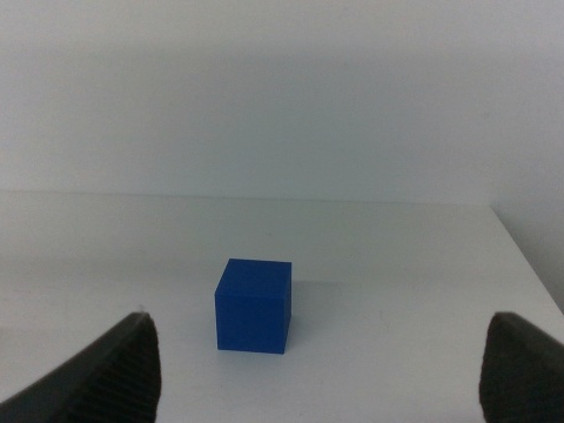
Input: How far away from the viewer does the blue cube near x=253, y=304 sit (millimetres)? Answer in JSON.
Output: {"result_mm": 375}
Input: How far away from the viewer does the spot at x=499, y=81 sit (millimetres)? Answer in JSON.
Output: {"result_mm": 595}
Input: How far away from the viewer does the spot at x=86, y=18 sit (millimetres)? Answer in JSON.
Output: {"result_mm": 585}
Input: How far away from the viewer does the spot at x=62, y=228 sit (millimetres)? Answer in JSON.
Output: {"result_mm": 583}
